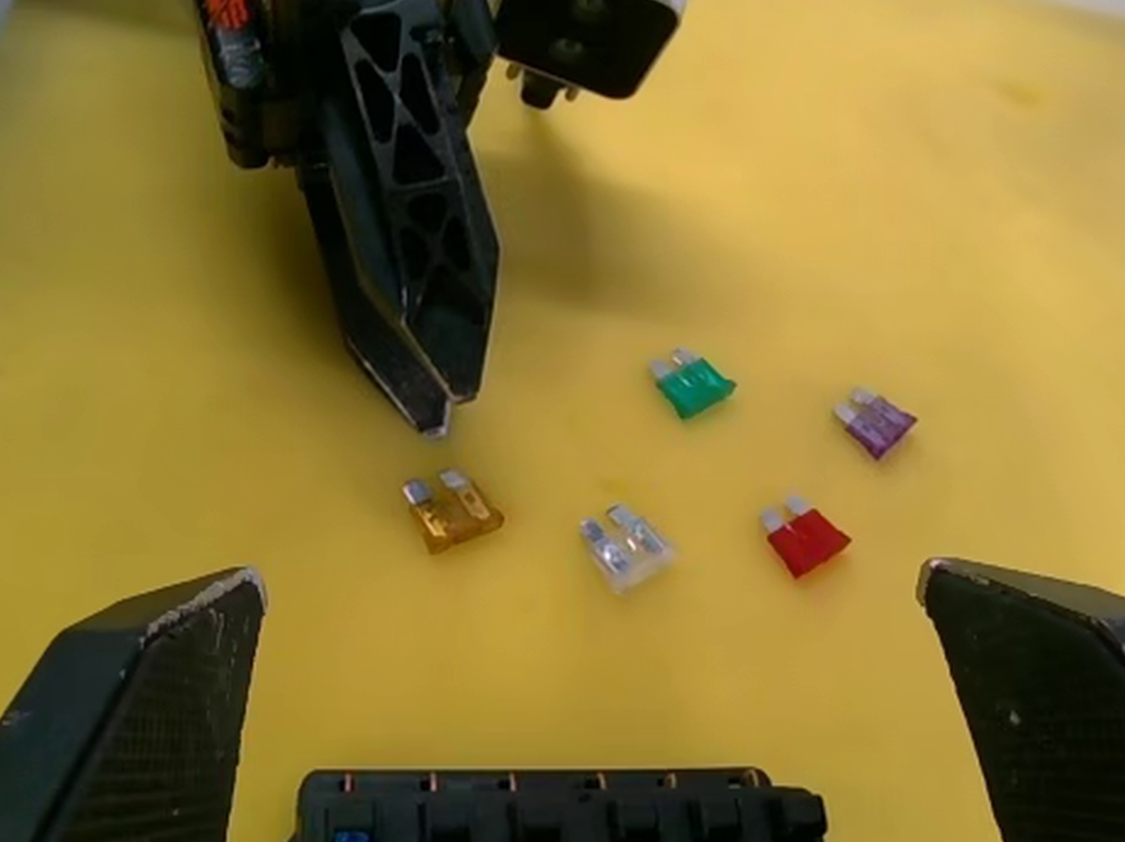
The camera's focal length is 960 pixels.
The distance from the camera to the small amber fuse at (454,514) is 0.213 m.
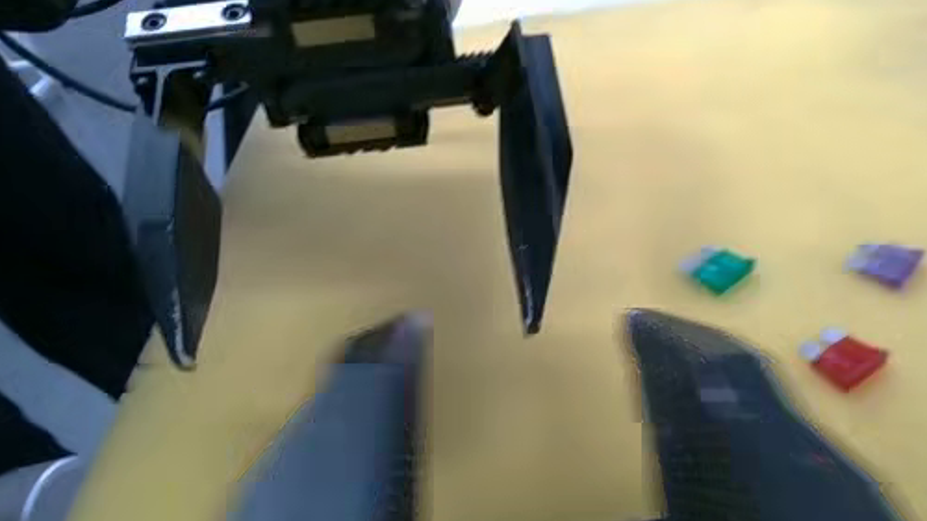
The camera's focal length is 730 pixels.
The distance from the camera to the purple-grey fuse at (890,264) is 0.235 m.
